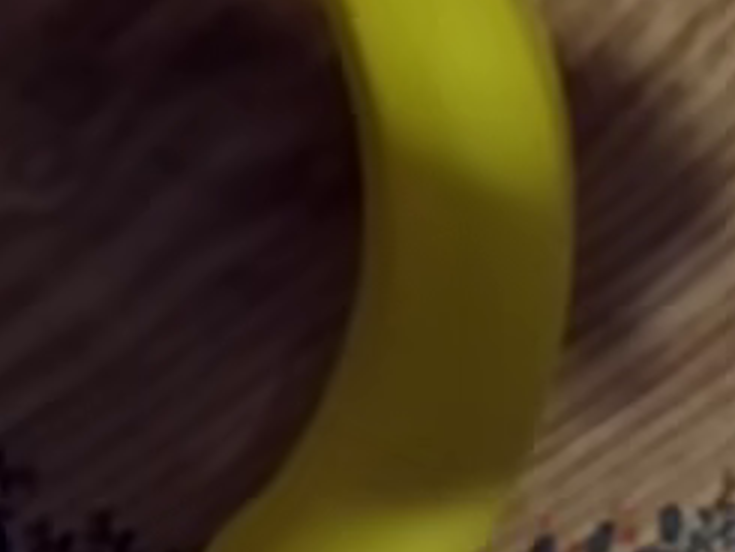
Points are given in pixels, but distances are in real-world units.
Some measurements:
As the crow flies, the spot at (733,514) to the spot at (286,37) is 12cm.
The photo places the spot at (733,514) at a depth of 20cm.
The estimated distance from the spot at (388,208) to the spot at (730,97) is 7cm.
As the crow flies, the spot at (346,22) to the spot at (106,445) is 8cm.
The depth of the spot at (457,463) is 16cm.
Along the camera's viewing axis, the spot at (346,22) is 15cm out.
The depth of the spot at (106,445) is 19cm.
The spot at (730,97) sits 18cm from the camera.
